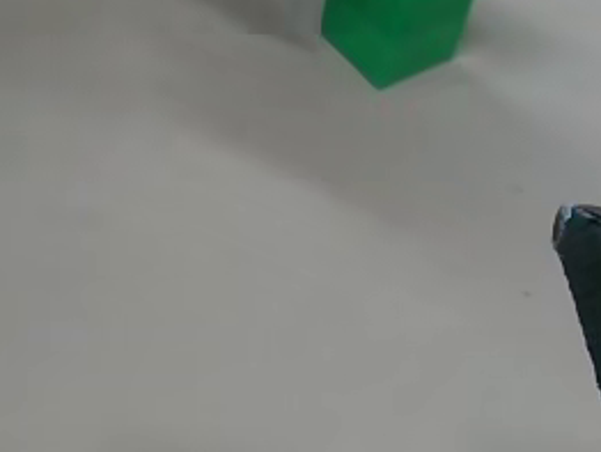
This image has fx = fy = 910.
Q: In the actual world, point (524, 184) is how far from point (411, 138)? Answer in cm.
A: roughly 3.2 centimetres
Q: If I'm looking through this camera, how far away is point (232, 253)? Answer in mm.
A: roughly 226 millimetres
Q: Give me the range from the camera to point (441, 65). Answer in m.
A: roughly 0.283 metres
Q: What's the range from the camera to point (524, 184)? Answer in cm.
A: roughly 25.7 centimetres
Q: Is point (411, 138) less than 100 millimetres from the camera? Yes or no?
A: no
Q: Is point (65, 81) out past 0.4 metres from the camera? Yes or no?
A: no
